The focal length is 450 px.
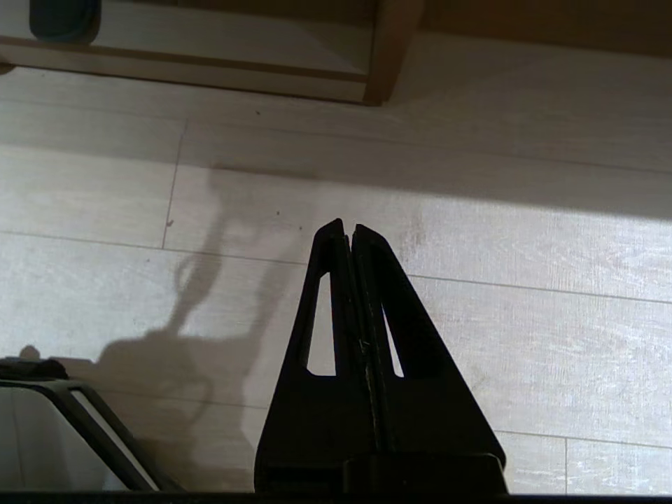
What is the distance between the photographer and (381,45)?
1.799ft

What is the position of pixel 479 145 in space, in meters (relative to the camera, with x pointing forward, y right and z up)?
(0.682, 0.211, 0.158)

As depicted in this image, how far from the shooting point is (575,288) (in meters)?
0.653

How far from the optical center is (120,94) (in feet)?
2.130

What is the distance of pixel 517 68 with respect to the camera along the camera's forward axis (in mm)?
707

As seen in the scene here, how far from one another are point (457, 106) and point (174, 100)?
0.424 metres

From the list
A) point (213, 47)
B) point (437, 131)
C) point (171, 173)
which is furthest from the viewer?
point (437, 131)

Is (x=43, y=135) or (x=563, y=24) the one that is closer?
(x=43, y=135)

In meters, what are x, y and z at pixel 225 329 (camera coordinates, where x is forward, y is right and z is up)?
(0.604, -0.152, -0.105)

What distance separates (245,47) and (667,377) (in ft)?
2.421

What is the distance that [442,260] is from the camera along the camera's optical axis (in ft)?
2.112

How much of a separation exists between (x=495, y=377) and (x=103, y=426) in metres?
0.484

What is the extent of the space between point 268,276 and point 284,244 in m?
0.051

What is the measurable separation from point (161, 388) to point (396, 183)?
433 millimetres

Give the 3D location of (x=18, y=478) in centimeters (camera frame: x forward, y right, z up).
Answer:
(32.9, -24.5, -17.5)

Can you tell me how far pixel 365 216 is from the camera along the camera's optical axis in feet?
2.124

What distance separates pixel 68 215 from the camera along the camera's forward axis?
2.010ft

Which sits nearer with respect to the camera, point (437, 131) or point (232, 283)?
point (232, 283)

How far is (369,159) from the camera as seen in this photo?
26.16 inches

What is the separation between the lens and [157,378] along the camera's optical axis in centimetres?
58.5

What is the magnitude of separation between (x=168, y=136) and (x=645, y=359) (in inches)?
29.47

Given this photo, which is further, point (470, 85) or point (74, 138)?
point (470, 85)

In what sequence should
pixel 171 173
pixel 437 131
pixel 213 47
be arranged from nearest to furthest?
pixel 213 47, pixel 171 173, pixel 437 131
